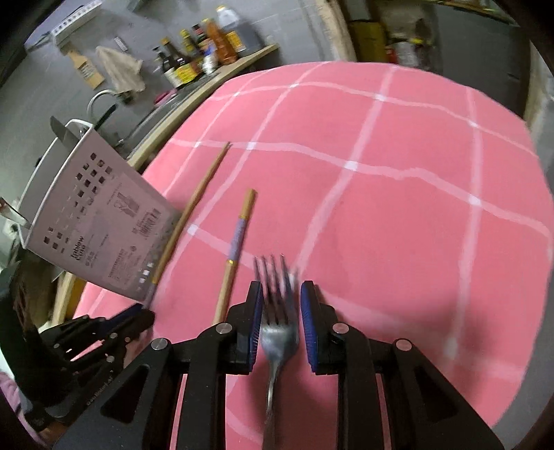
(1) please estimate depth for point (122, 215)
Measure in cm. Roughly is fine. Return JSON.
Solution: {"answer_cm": 15}
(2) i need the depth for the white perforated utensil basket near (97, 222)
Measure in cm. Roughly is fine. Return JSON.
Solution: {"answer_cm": 13}
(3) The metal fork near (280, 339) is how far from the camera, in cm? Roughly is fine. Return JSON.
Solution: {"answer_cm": 11}
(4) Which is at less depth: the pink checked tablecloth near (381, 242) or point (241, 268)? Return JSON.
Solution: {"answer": "pink checked tablecloth near (381, 242)"}
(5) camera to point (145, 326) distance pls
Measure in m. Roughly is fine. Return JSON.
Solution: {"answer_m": 0.16}
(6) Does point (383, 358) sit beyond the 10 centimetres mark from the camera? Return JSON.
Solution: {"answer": false}
